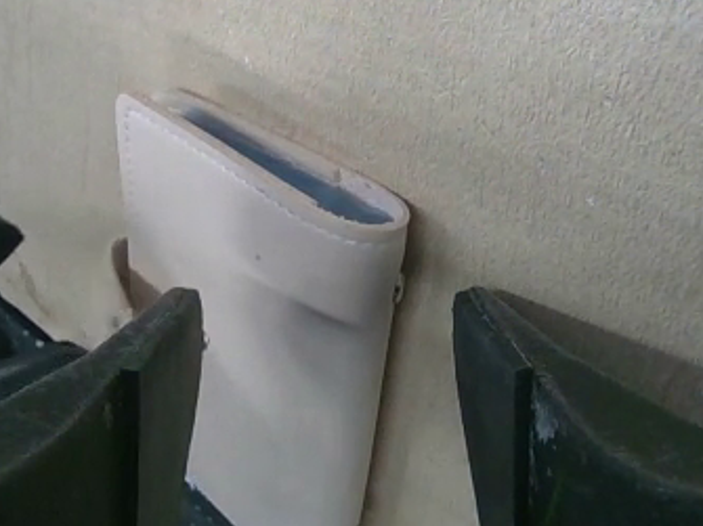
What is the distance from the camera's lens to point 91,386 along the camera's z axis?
0.10 meters

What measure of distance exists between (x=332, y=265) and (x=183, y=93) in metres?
0.07

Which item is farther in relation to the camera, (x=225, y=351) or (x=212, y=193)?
(x=225, y=351)

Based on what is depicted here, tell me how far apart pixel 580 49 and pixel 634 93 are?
10 mm

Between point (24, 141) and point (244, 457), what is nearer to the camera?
point (244, 457)

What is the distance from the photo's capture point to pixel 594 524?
0.240 ft

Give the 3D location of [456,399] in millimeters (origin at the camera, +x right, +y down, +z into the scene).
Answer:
(21, 27, 166)

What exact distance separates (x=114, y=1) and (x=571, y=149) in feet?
0.41

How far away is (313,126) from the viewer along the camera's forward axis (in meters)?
0.17

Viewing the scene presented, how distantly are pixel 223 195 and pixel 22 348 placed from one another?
21.0cm

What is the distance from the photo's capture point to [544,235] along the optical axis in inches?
5.34

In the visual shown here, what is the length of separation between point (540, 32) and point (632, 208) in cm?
3.0

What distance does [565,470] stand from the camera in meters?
0.08

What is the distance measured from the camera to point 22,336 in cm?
33.0

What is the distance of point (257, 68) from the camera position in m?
0.17

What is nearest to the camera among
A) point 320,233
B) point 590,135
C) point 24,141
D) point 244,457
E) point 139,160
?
point 590,135

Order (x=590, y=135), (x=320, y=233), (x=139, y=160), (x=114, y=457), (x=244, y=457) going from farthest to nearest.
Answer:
(x=244, y=457)
(x=139, y=160)
(x=320, y=233)
(x=590, y=135)
(x=114, y=457)

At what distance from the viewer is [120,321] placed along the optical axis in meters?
0.26

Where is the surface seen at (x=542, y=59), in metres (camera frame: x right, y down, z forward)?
(0.029, -0.031, 0.123)

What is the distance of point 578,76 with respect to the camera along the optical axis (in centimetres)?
12.0

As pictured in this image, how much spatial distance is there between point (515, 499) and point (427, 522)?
8.8 centimetres

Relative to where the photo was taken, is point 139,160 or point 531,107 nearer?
point 531,107

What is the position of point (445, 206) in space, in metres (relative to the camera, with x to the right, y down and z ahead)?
(0.017, -0.010, 0.148)
